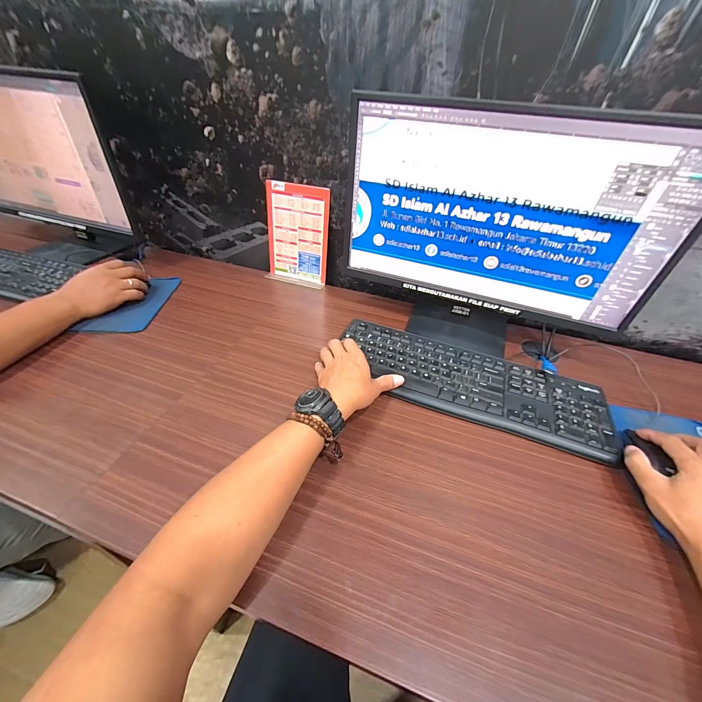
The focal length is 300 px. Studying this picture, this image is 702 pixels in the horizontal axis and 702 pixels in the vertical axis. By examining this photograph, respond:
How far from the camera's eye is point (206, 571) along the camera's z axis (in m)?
0.240

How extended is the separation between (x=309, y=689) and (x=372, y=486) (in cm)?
31.5

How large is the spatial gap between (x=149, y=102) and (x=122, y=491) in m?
0.776

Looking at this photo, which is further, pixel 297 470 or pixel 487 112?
pixel 487 112

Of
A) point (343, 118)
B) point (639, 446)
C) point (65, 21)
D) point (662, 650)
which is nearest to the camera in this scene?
point (662, 650)

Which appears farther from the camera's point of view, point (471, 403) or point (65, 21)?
point (65, 21)

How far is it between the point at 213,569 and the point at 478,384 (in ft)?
1.357

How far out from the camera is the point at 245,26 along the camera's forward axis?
516 mm

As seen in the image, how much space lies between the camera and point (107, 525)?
12.48 inches

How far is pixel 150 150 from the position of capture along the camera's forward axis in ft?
2.340

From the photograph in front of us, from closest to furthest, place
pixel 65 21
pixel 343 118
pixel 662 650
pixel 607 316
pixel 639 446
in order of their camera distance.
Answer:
pixel 662 650 → pixel 639 446 → pixel 607 316 → pixel 343 118 → pixel 65 21

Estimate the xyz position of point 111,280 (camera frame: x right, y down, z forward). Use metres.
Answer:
(-0.462, -0.136, 0.578)

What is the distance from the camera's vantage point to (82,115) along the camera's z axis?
1.844 ft

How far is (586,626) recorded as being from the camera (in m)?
0.278

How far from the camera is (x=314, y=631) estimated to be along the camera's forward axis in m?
0.262

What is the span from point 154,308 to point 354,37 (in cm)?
59.9

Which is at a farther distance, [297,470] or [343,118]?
[343,118]

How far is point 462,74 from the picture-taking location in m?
0.466

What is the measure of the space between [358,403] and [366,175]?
15.08 inches

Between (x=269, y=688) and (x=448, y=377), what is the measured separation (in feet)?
1.666

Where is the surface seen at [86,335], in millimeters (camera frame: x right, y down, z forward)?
(-477, -29, 541)

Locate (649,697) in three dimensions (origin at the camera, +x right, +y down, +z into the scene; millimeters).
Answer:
(246, 285, 247)

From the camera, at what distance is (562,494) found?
37.4cm
